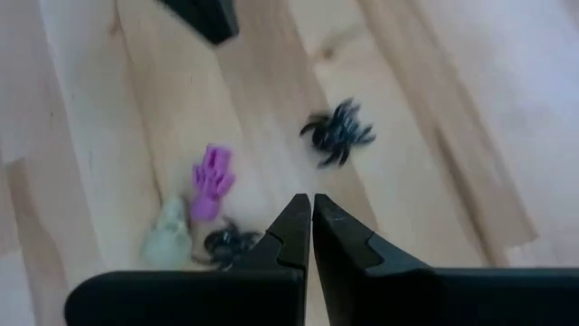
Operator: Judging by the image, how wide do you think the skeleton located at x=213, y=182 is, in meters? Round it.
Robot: approximately 0.02 meters
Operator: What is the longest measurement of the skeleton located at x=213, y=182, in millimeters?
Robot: approximately 34 millimeters
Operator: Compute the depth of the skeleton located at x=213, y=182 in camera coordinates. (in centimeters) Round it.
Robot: approximately 13 centimeters
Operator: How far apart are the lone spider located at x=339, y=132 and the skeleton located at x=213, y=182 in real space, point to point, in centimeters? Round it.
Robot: approximately 6 centimeters
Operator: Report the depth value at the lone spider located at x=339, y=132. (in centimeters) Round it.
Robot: approximately 13 centimeters
